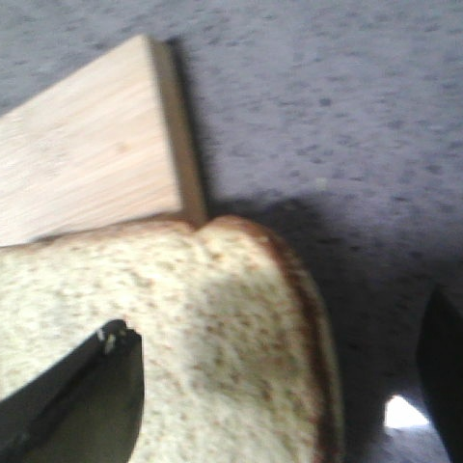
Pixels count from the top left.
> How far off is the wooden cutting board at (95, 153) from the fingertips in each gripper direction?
Left by 0.076 m, up by 0.027 m and forward by 0.100 m.
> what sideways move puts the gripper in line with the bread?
Left by 0.016 m.
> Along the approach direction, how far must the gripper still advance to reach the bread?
0.029 m.
